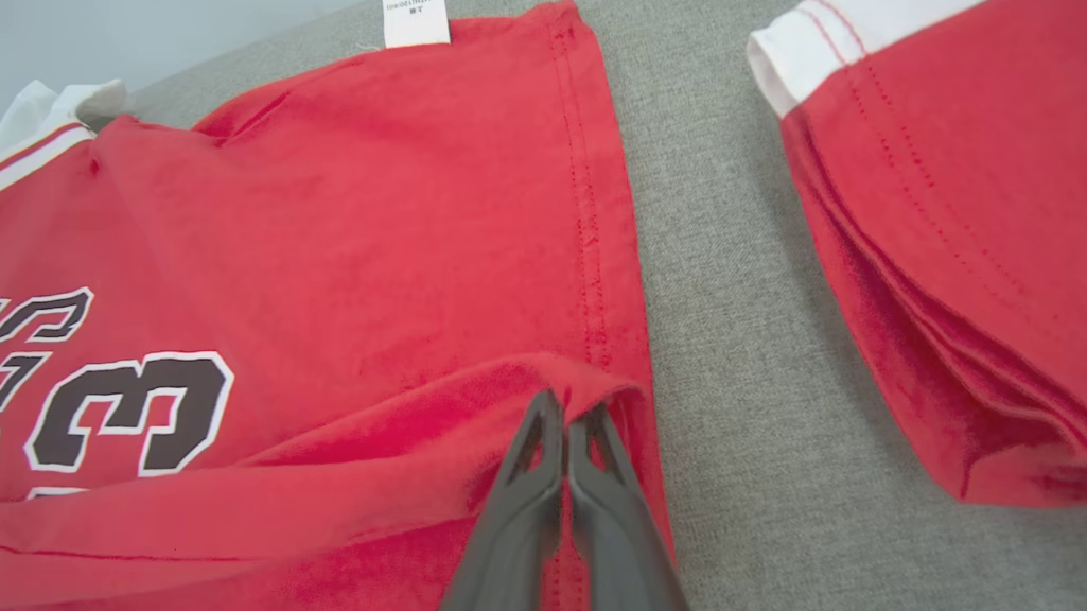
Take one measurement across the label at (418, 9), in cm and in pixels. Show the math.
True span ≈ 2.5 cm
Edges: (383, 13), (445, 6)
Span in the image = √((445 − 383)² + (13 − 6)²) = 62 px
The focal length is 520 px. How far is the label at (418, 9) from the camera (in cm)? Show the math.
Distance = focal length × true span / span in the image = 520 × 2.5 / 62 = 21.0 cm
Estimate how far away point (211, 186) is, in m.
0.196
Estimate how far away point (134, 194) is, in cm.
19.7
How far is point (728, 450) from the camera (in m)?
0.133
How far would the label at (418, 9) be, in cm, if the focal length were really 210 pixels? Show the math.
Distance = focal length × true span / span in the image = 210 × 2.5 / 62 = 8.5 cm
